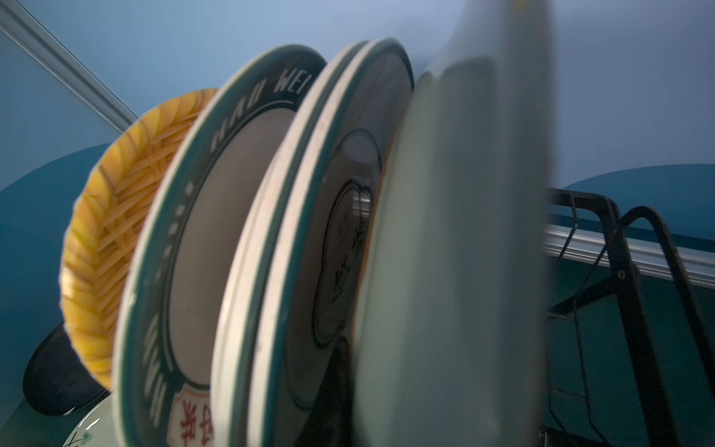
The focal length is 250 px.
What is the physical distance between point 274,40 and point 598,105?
0.338 metres

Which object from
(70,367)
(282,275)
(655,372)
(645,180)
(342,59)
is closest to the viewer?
(282,275)

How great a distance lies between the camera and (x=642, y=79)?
0.699 feet

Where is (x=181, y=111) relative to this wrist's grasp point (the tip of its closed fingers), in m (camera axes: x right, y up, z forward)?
(-0.080, 0.090, 0.021)

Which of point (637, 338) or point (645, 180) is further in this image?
point (645, 180)

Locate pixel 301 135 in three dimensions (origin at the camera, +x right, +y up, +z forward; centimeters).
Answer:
(-1.4, 1.7, 6.4)

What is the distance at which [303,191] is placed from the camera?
2.34 inches

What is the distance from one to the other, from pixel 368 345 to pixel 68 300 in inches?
4.14

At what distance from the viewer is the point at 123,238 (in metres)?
0.100

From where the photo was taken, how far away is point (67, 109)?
1.496 ft

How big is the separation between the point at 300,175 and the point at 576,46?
27.1cm

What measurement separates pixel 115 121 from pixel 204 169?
0.641 meters

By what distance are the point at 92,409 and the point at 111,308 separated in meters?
0.496

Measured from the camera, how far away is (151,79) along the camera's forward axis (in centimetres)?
41.1

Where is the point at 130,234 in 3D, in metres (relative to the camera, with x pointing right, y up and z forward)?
(-0.092, -0.011, 0.102)

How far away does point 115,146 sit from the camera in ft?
0.318

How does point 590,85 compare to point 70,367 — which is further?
point 70,367

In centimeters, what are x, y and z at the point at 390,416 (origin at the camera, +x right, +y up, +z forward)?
(0.8, -4.9, 6.2)

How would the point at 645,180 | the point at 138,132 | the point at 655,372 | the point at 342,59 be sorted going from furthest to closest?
the point at 645,180
the point at 655,372
the point at 138,132
the point at 342,59

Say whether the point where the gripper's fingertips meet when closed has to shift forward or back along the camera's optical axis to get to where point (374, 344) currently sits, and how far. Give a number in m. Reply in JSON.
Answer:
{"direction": "back", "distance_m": 0.022}

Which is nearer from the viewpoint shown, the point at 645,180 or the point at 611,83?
the point at 611,83

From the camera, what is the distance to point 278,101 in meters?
0.106

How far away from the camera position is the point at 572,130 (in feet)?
0.872

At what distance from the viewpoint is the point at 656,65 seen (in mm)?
203

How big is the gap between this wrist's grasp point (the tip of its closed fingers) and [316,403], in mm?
30

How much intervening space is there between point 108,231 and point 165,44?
1.200ft

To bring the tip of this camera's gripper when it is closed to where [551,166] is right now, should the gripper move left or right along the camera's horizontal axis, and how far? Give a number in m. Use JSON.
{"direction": "right", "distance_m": 0.226}
